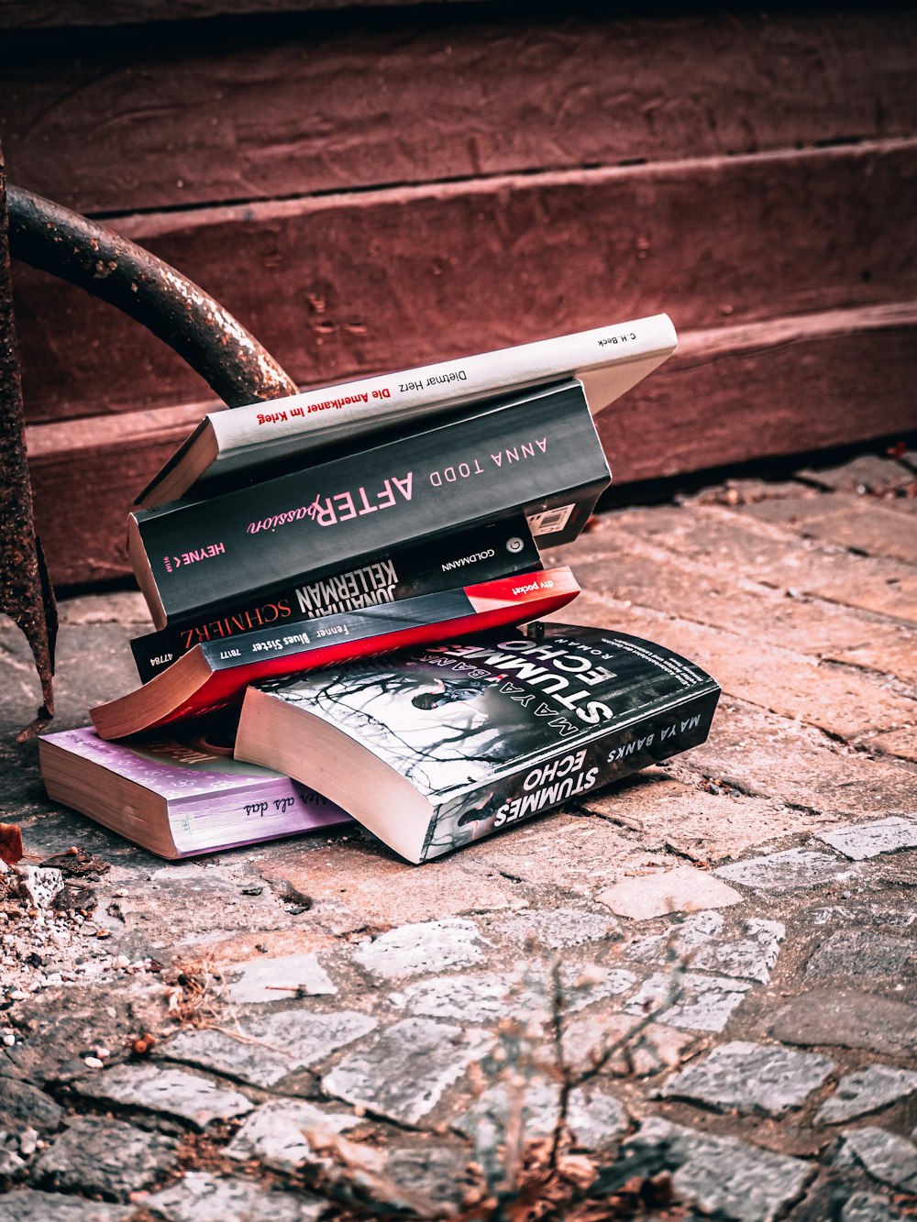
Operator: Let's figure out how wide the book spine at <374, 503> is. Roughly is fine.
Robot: 0.04 metres
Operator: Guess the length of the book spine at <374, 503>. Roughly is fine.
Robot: 0.20 metres
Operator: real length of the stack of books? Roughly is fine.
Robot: 0.31 metres
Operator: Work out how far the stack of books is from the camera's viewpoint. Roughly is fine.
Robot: 0.81 metres
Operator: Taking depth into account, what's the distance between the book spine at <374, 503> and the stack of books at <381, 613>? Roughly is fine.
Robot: 0.05 metres
